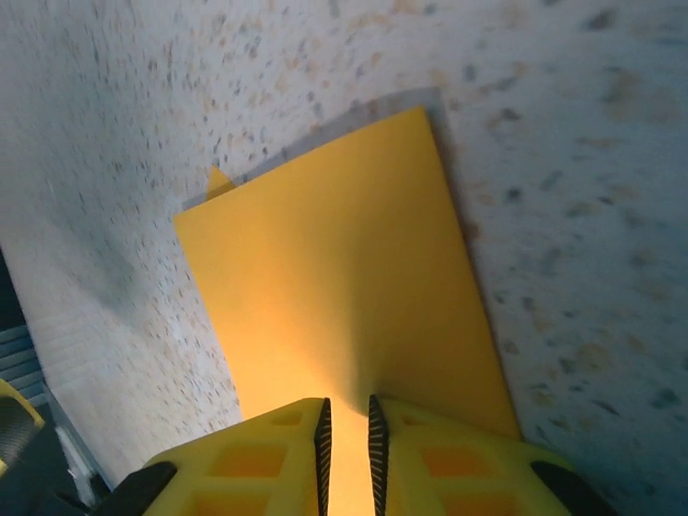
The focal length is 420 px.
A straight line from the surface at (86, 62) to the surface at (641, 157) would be 18.1 cm long.
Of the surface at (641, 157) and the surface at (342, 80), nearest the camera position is the surface at (641, 157).
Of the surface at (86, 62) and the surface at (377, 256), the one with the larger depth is the surface at (86, 62).
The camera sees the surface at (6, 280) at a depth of 54.5 cm.
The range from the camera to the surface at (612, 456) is 6.0 cm.
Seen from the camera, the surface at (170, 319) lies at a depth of 17.0 cm.
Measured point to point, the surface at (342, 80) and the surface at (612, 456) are 7.4 cm apart.
